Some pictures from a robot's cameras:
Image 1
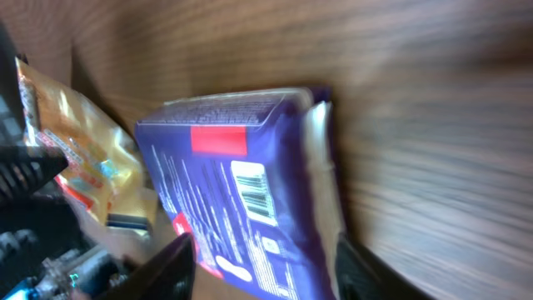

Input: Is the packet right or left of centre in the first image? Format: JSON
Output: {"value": "left"}
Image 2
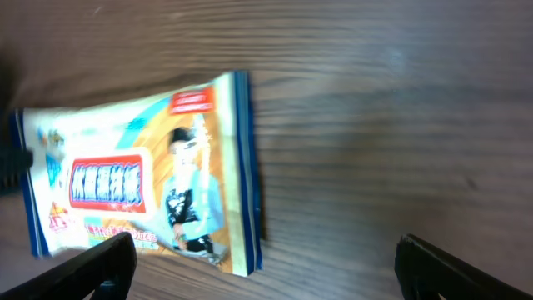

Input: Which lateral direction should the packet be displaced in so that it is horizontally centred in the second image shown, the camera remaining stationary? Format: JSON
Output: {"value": "right"}
